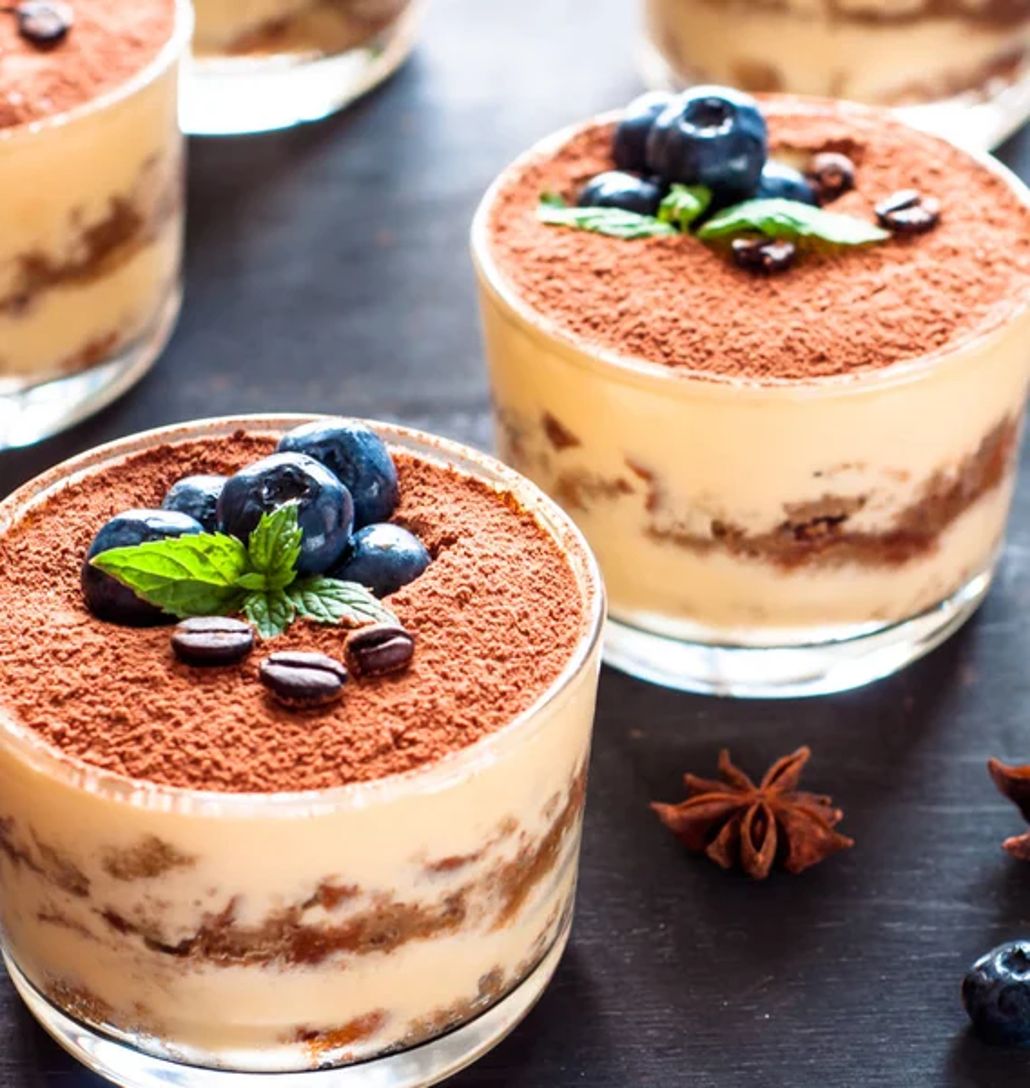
**How much extra depth does the star anise @ <757, 818> have over the coffee bean @ <303, 679> (metres)? Leave out the unit.**
0.062

**What's the depth to the mint sprig @ <243, 579> (metres)? Leave out the unit.**
0.365

**Okay, the glass base @ <789, 659> versus the blueberry @ <291, 488>: which one's closer to the camera?**
blueberry

**Let me know the depth of the blueberry cluster @ <300, 477>. (in metres) Leave out the unit.**
0.369

**Say how far the glass base @ <789, 659> is from the star anise @ <757, 818>. (in metres) Leave out the unit.**
0.040

**From the camera, how far is point <476, 884> (metres)? Leave out the unit.**
0.354

**Estimate how far the blueberry @ <291, 488> lies from the blueberry cluster @ <300, 477> in the physical scene. (in metres) Leave out the unit.**
0.002

**how far away is point <115, 773> from the camera in this shot
(in metres) Leave out the unit.**
0.340

